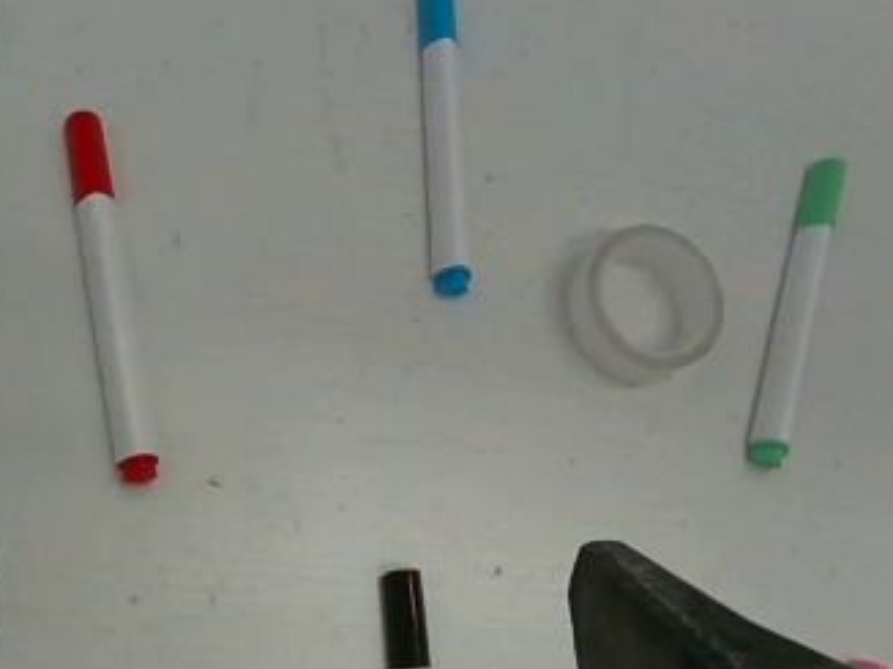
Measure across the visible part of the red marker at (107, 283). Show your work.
Actual size ≈ 12.3 cm
Opposite edges: (77, 112), (142, 481)
Size in the image = √((142 - 77)² + (481 - 112)²) = 375 px
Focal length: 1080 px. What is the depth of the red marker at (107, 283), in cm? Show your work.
Depth = focal length · actual size / size in the image = 1080 · 12.3 / 375 = 35.4 cm
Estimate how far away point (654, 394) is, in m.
0.37
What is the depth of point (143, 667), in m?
0.32
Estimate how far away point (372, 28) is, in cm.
38.3
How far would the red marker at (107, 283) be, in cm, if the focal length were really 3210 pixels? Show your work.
Depth = focal length · actual size / size in the image = 3210 · 12.3 / 375 = 105.3 cm
